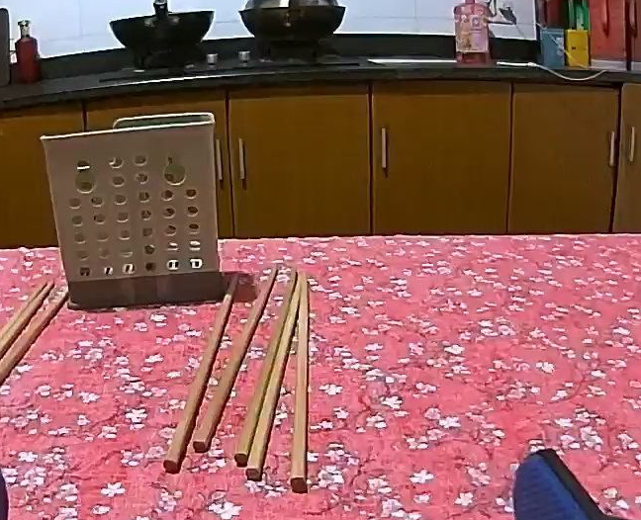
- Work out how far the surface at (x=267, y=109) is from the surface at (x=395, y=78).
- 35 centimeters
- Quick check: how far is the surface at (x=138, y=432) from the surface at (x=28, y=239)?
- 144 centimeters
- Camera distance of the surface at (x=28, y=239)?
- 155 centimeters
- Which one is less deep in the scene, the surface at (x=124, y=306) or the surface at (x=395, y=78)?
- the surface at (x=124, y=306)
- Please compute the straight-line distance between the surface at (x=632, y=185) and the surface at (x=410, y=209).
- 75 centimeters
